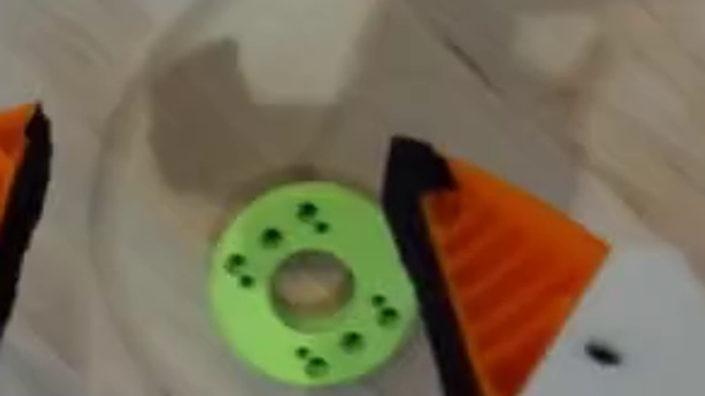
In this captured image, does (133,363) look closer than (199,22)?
No

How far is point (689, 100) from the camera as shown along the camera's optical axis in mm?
392

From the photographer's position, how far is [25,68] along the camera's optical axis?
37.8 centimetres

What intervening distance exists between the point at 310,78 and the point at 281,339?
11.4cm

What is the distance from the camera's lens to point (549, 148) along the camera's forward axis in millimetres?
395

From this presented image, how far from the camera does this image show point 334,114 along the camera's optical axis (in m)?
0.388

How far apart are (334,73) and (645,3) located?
0.426 feet

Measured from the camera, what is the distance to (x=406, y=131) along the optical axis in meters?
0.391

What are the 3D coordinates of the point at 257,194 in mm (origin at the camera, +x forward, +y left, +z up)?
(396, 43, 2)

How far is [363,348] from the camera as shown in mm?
394

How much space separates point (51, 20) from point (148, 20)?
0.044m

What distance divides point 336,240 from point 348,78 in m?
0.070

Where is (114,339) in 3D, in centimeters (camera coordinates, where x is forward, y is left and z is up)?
(41.1, 11.1, -6.6)

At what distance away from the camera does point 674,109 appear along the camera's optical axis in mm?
392

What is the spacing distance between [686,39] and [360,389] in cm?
20.6

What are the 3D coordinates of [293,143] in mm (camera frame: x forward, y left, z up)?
(390, 26, 24)

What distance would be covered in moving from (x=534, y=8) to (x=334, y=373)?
17.7 centimetres

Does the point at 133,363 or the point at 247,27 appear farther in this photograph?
the point at 133,363

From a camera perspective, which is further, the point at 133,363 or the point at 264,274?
the point at 133,363

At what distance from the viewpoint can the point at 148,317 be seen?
40.9 centimetres

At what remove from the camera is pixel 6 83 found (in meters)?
0.379
